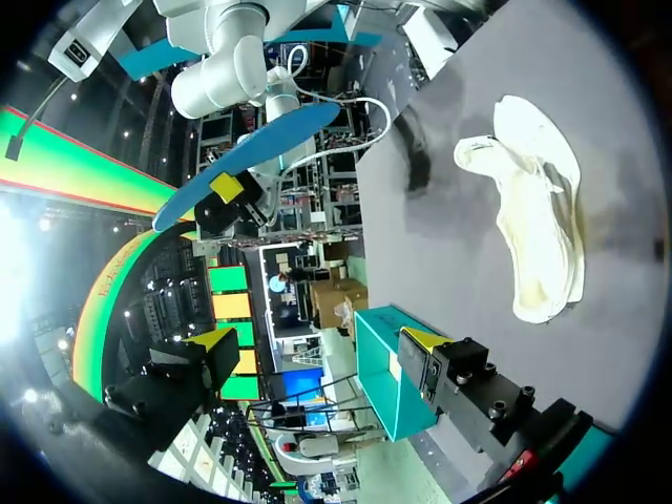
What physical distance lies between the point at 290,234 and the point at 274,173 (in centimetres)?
218.0

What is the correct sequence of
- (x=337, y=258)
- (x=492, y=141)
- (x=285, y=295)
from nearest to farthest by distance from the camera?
1. (x=492, y=141)
2. (x=337, y=258)
3. (x=285, y=295)

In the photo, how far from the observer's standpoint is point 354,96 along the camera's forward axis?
2.417 meters

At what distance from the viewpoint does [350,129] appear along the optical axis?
2.468 meters

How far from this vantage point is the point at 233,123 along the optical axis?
7.069 ft

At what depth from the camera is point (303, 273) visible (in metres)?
4.796

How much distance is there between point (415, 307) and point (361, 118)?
266.7 cm

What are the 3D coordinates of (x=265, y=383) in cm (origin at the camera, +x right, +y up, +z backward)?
(-189.6, -396.2, -561.8)

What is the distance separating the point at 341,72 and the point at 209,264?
5813 mm

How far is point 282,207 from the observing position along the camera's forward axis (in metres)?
2.429

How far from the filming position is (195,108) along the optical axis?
29.8 centimetres

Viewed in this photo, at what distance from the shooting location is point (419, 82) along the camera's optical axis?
1091mm

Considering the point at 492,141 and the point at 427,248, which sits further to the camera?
the point at 427,248

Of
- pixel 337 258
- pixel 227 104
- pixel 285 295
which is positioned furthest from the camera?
pixel 285 295

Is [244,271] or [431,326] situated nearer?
[431,326]

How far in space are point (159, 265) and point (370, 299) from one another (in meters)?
5.463

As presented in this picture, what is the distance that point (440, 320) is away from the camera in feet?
1.582

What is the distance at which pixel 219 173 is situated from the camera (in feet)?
0.642

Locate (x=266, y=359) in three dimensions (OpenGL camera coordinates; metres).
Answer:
(-1.823, -3.168, -5.788)

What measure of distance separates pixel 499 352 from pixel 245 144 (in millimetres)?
493

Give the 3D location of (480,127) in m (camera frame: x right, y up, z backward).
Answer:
(0.269, 0.220, -0.280)

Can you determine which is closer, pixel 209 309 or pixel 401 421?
pixel 401 421

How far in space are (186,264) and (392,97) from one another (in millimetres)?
6151
